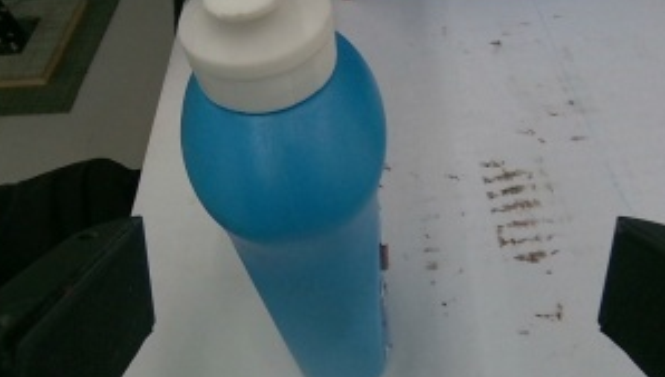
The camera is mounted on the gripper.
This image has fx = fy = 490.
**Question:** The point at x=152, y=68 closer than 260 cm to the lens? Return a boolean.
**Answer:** True

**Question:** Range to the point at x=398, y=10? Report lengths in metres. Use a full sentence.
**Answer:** Along the camera's viewing axis, the point at x=398, y=10 is 0.401 m out.

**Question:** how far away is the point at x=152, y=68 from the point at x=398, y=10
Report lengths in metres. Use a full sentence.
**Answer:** In the real scene, the point at x=398, y=10 and the point at x=152, y=68 are separated by 1.193 m, point to point.

